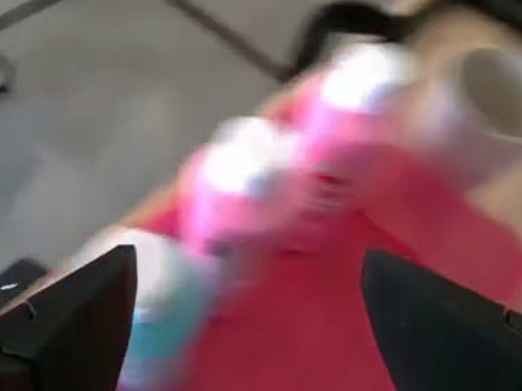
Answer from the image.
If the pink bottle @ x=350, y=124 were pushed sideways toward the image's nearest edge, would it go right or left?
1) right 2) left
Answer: 1
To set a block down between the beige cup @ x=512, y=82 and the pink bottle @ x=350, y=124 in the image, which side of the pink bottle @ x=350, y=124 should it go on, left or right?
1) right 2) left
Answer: 1
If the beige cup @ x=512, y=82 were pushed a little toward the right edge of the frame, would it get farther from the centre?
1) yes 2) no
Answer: 1
